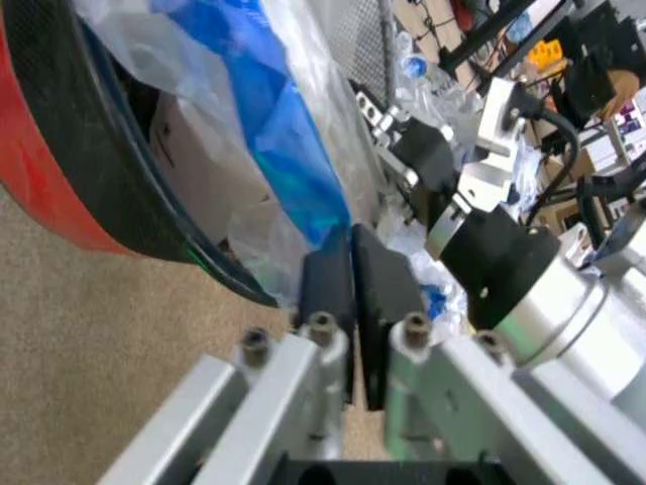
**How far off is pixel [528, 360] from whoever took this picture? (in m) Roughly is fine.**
0.21 m

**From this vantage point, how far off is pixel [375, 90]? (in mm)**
280 mm

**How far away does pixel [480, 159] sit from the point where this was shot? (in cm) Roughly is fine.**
23 cm

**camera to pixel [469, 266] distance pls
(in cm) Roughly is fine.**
22 cm

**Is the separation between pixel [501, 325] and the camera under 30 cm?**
yep

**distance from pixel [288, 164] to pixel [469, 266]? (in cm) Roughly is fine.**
15 cm

